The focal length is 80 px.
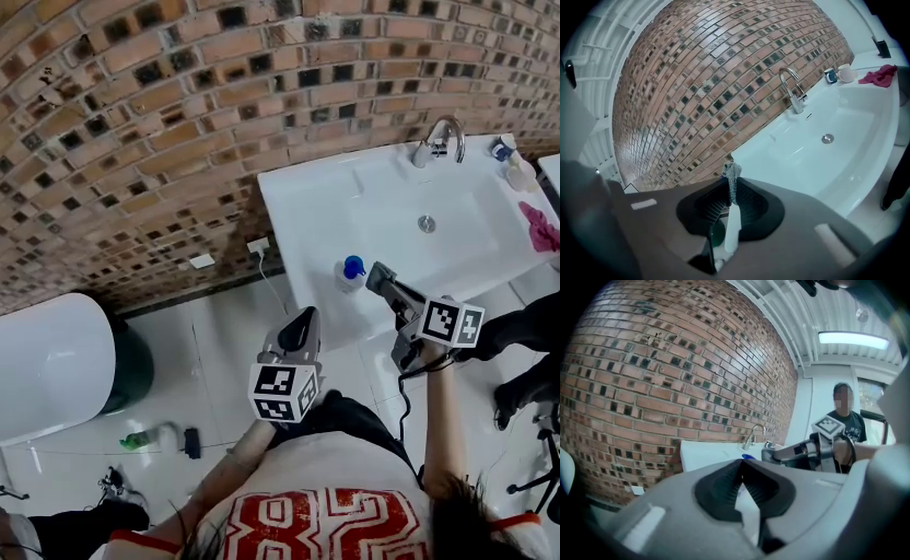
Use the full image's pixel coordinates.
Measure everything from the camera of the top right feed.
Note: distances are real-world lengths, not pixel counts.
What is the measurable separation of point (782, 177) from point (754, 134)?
301 millimetres

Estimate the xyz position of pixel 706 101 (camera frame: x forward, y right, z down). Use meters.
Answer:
(0.454, -0.162, -0.213)

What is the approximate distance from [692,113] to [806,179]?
64.6 centimetres

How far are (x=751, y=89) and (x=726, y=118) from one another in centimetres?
21.8

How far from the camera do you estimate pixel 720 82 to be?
409mm

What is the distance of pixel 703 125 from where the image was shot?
0.510m

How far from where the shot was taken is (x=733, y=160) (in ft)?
1.947

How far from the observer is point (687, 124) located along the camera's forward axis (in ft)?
1.678

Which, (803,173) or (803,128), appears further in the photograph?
(803,128)

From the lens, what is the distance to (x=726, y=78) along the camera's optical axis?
400 millimetres

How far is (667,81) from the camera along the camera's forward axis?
0.401m

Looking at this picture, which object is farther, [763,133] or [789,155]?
[763,133]

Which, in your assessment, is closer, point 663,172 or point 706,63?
point 706,63

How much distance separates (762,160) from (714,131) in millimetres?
329

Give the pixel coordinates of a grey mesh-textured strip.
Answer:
(731, 172)

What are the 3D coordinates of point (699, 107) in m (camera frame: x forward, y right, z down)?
(0.468, -0.211, -0.186)

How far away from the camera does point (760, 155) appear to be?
41.8 centimetres

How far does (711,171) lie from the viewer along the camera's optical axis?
64.9 cm
